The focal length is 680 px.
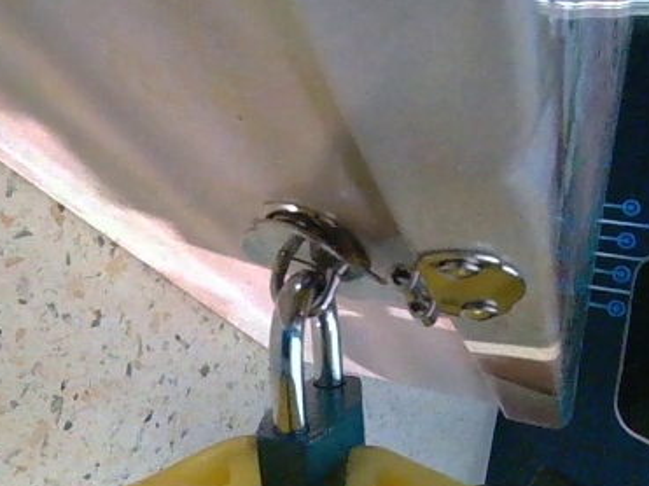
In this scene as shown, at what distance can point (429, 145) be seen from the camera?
64 mm

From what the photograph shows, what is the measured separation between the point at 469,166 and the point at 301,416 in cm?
3.7

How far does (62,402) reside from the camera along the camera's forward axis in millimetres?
129

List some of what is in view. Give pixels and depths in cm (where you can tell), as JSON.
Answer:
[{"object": "small metal ring", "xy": [284, 273]}, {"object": "shackle", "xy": [301, 315], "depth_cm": 8.5}]

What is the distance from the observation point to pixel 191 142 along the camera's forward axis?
8.1cm

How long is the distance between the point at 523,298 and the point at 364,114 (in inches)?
1.55

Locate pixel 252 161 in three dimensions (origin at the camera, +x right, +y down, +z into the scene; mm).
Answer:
(-8, -10, 80)

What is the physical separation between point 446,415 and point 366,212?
15.72 inches

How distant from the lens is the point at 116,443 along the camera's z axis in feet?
0.479

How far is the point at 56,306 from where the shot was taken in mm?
125

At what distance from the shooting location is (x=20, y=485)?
12.3 centimetres

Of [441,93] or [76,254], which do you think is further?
[76,254]

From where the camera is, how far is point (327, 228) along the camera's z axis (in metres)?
0.086

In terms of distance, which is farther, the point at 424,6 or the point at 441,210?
the point at 441,210

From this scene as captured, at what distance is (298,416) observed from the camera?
8.3 centimetres

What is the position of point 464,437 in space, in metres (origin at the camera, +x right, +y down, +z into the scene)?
(0.105, 0.147, 0.519)

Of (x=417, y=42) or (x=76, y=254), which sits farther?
(x=76, y=254)

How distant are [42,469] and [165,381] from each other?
0.038m
